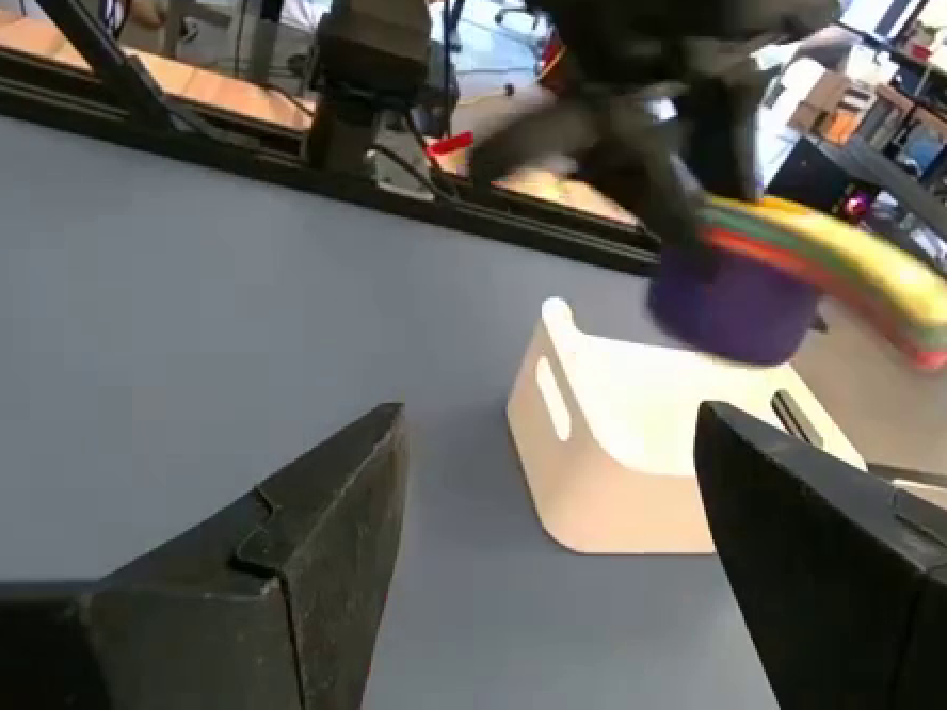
To face the white basket at pixel (x=647, y=455) head-on, the hand should translate 61mm to the right and 129mm down.
Measured from the camera, the white basket at pixel (x=647, y=455) is 349mm away.
